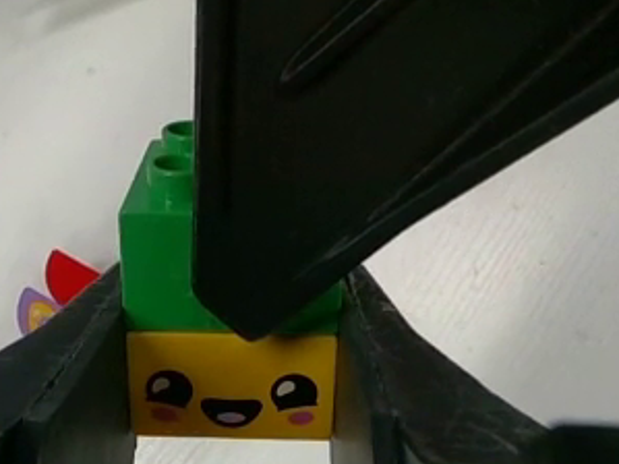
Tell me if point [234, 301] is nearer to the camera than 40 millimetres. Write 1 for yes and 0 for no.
0
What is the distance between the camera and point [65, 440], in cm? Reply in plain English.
The camera is separated from point [65, 440] by 8.5 centimetres.
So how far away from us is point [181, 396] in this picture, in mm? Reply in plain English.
In camera coordinates, point [181, 396] has a depth of 122 millimetres.
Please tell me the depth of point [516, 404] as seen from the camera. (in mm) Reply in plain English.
The distance from the camera to point [516, 404] is 334 millimetres.
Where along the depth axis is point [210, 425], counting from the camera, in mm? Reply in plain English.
Looking through the camera, point [210, 425] is about 125 millimetres away.
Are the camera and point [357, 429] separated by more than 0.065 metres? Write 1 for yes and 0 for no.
1
